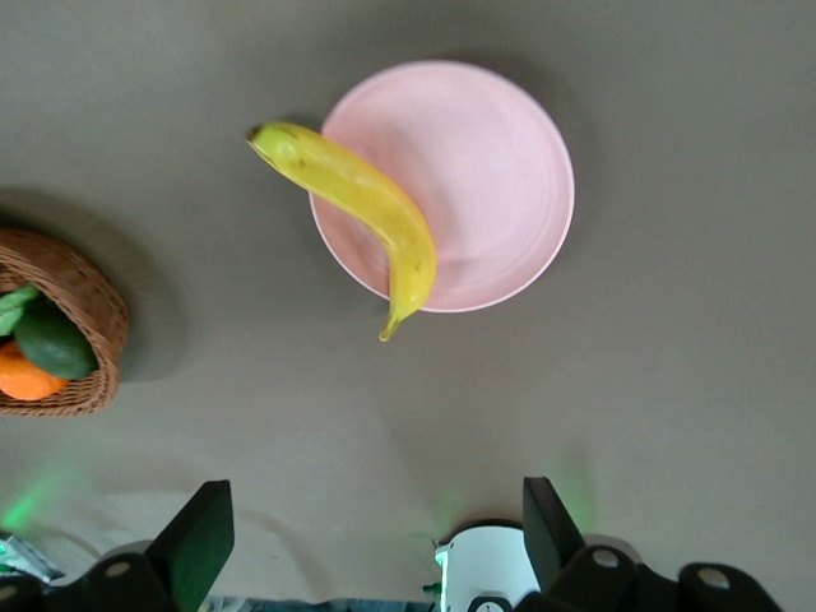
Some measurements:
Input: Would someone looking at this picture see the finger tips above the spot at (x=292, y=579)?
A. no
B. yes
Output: B
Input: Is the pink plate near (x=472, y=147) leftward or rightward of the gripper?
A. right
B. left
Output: A
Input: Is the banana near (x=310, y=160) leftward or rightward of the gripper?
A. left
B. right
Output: A
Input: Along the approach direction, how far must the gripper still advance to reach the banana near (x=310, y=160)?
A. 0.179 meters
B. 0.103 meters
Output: A
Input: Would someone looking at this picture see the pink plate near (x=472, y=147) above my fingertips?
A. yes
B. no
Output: A
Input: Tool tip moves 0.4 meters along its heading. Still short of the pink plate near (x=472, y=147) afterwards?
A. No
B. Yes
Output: A
